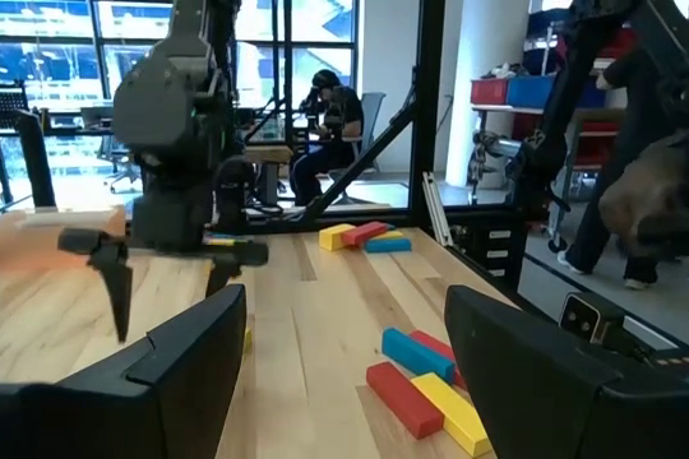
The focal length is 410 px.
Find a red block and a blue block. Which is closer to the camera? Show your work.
Red block: at (402, 397), depth ≈ 32.9 cm
Blue block: at (414, 356), depth ≈ 37.7 cm
Compare the depths: 32.9 < 37.7
Closer to the camera: red block
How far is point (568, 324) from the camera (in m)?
0.41
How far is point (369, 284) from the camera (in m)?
0.55
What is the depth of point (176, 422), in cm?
6.4
